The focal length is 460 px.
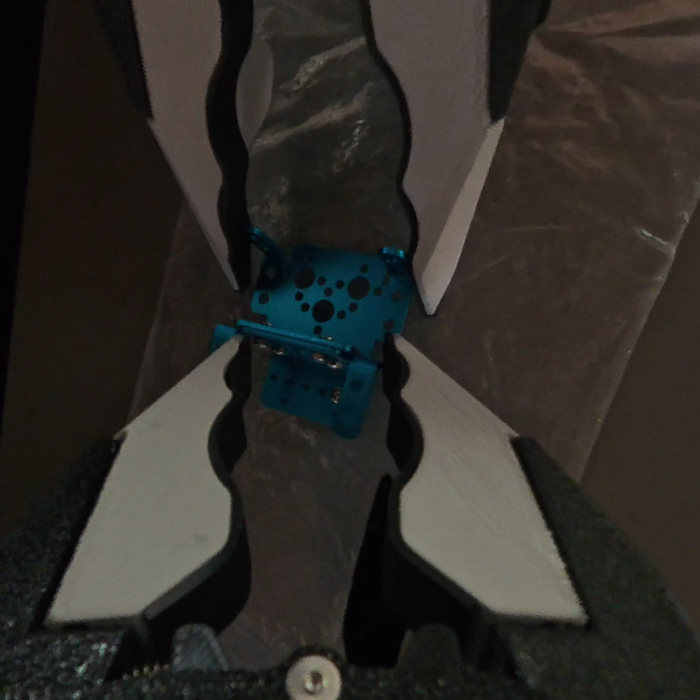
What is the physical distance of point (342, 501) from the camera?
0.18 metres

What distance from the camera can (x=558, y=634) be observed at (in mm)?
59

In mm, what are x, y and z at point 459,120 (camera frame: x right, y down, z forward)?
(25, -53, 116)

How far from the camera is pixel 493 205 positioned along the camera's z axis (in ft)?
0.56

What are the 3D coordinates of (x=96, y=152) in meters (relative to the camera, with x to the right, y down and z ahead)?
(-0.111, -0.084, 0.203)

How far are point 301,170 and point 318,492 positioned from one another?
0.13 m

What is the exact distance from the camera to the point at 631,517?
0.525ft

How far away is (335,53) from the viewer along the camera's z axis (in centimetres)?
18.3

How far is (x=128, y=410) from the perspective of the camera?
0.20 metres

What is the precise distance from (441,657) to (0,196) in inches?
10.07

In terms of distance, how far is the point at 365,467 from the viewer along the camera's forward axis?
177 millimetres

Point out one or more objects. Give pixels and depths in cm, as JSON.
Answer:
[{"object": "assembly", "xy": [323, 307], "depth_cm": 17.2}, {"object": "plastic bag", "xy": [616, 85], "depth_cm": 16.5}]

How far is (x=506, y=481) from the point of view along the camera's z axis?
0.273ft
